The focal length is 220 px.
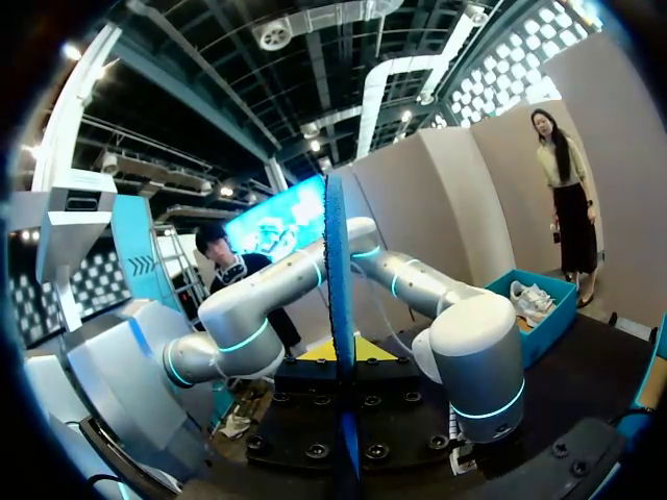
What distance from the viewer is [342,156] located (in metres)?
6.986

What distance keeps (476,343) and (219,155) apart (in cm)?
625.5

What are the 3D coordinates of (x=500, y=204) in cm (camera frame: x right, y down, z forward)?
(159.0, -54.1, 184.3)

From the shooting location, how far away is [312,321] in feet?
7.205

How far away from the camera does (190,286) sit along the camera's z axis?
1.973 meters

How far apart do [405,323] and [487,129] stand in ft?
7.206

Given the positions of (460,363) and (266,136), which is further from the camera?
(266,136)

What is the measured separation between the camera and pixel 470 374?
155 mm

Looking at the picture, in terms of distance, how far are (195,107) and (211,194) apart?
3088 mm

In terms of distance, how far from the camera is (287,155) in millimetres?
5804

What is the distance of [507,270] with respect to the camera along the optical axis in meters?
1.876

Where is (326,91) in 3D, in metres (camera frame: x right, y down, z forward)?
(-0.501, -3.866, 4.052)

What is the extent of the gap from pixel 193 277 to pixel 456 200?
2.800 meters

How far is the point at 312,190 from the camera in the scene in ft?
5.471

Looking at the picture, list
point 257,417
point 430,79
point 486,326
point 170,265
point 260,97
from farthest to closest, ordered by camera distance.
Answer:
1. point 430,79
2. point 260,97
3. point 170,265
4. point 257,417
5. point 486,326

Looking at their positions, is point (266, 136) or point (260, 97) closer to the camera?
point (260, 97)

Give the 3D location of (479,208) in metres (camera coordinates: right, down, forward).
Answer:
(1.210, -0.438, 1.725)

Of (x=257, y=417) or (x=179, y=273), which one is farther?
(x=179, y=273)

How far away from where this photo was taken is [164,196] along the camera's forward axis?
4146 millimetres

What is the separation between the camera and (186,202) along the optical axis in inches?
193.75

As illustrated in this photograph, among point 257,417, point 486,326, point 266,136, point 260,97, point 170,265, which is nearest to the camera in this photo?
point 486,326

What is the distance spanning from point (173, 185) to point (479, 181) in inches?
252.84

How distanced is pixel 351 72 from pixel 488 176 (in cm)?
412.2
